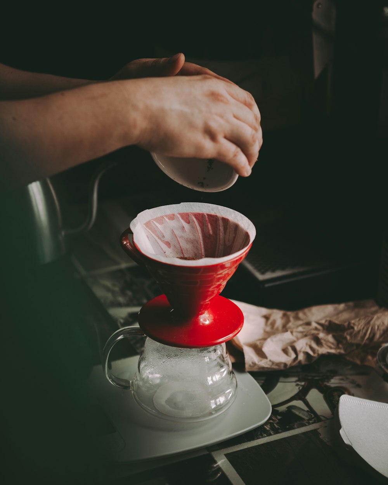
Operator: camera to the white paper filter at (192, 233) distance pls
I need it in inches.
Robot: Relative to the camera, the white paper filter at (192, 233) sits at a depth of 26.8 inches.
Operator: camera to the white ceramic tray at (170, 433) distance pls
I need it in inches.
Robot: Relative to the camera, the white ceramic tray at (170, 433) sits at a depth of 26.4 inches.
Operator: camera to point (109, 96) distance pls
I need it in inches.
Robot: Relative to the camera, point (109, 96) sits at a depth of 22.3 inches.
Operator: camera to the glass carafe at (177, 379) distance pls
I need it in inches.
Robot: Relative to the camera, the glass carafe at (177, 379) sits at a depth of 27.2 inches.
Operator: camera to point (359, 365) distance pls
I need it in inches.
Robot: Relative to the camera, point (359, 365) sits at a depth of 30.6 inches.
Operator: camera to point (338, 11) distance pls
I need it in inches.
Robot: Relative to the camera, point (338, 11) sits at a depth of 34.4 inches.
